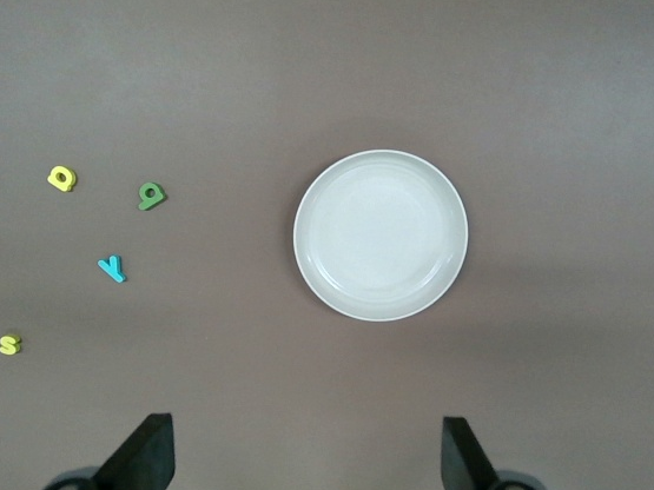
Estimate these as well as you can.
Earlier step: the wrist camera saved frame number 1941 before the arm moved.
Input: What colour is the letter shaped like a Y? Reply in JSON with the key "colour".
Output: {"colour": "blue"}
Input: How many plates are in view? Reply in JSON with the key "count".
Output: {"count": 1}
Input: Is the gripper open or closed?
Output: It is open
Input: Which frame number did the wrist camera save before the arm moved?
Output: The wrist camera saved frame number 1941.
Input: Estimate depth: the beige plate at (381, 237). (Unit: millimetres) A rough figure will do.
Output: 538 millimeters
